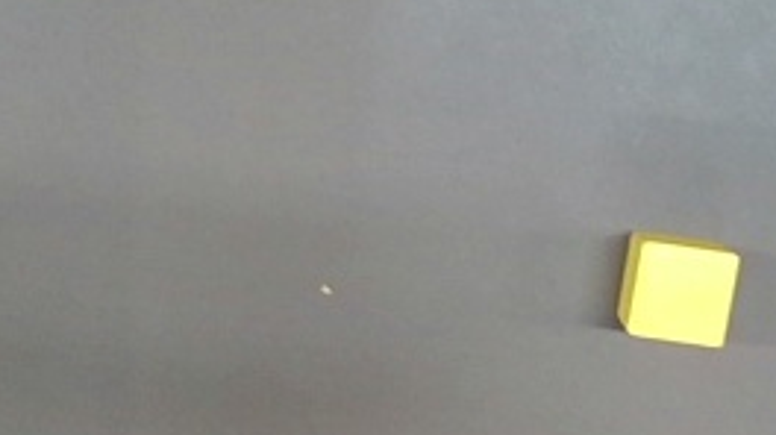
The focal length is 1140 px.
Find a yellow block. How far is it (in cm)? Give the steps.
Position in the image: (680, 283)
Opposite edges: (625, 281), (733, 298)
Span in pixels = sqrt((733 - 625)^2 + (298 - 281)^2) = 109 px
Real span ≈ 5.5 cm
Depth = focal length * real span / span in pixels = 1140 * 5.5 / 109 = 57.5 cm
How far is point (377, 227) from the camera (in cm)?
62.3
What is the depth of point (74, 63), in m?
0.611
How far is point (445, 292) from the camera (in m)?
0.629
